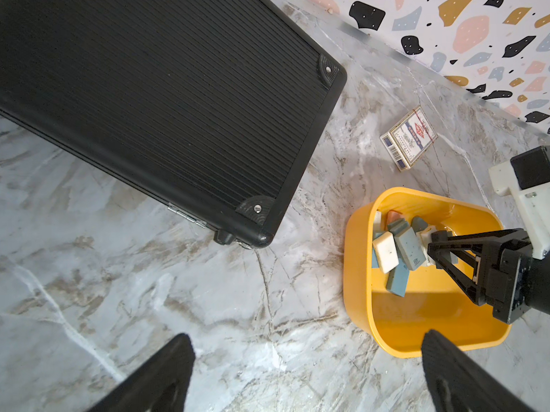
Operator: How far ahead of the fingertips is the flat black ribbed case near x=138, y=100, measured along the gripper's pointing direction?
Robot: 12.5cm.
Operator: What is the up/down distance the TCP must travel in the tool frame to align with the flat black ribbed case near x=138, y=100?
Robot: Up 7.7cm.
Operator: Determine whether the flat black ribbed case near x=138, y=100 is positioned to the right of the gripper in the frame.
Robot: No.
